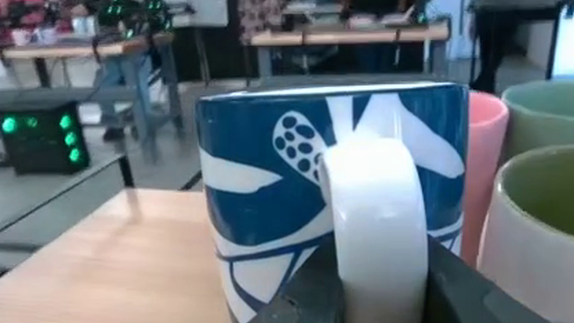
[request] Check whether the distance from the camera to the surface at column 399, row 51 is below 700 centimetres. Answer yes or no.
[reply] Yes.
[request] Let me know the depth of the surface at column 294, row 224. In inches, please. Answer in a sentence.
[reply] Along the camera's viewing axis, the surface at column 294, row 224 is 4.3 inches out.
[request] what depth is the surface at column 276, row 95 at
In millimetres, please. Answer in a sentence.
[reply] The surface at column 276, row 95 lies at roughly 102 millimetres from the camera.
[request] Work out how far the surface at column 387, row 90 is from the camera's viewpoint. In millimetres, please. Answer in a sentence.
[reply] From the viewpoint of this photo, the surface at column 387, row 90 is 102 millimetres away.
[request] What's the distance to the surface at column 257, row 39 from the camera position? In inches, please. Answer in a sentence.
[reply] The surface at column 257, row 39 is at a depth of 121.2 inches.
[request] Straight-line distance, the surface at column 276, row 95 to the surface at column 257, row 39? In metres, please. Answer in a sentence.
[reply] A straight line from the surface at column 276, row 95 to the surface at column 257, row 39 would be 3.088 metres long.
